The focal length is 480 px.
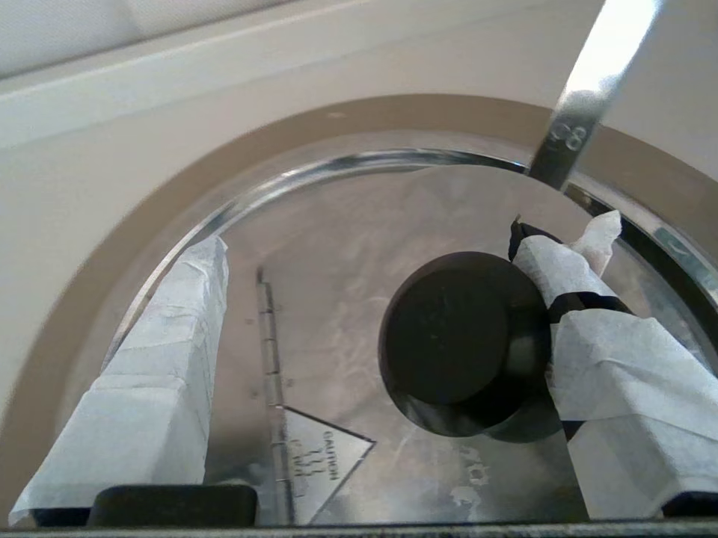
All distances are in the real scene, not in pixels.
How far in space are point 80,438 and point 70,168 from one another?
207mm

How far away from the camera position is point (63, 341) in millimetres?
178

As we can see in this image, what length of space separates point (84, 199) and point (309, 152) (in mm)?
109

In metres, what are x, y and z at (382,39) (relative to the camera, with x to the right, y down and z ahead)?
(0.012, -0.124, 0.262)

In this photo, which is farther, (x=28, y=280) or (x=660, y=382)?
(x=28, y=280)

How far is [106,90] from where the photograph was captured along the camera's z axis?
0.792 ft

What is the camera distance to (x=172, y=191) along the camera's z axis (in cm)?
20.7

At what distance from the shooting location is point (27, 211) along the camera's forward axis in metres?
0.21

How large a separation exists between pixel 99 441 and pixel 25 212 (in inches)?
7.79

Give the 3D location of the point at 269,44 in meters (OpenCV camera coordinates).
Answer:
(-0.047, -0.117, 0.248)

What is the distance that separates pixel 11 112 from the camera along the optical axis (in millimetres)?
235

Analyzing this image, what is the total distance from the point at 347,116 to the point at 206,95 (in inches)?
3.51

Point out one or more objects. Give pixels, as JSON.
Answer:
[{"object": "black knob", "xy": [455, 337]}]

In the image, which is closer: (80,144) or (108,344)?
(108,344)

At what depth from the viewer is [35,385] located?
170 mm

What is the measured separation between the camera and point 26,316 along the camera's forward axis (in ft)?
0.61

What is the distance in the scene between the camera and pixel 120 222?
203mm

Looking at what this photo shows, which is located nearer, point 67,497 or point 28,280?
point 67,497
